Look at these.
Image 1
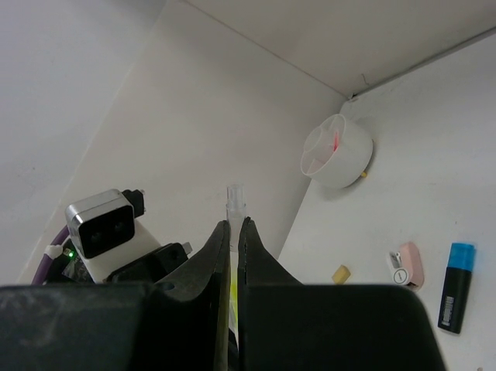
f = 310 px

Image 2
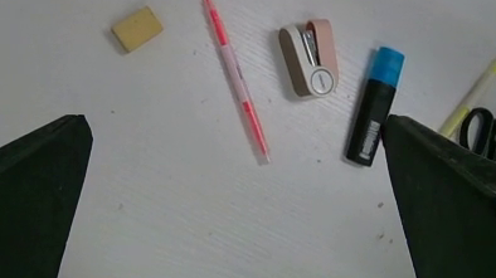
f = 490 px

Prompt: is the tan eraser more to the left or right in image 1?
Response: right

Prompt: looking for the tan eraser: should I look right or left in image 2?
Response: left

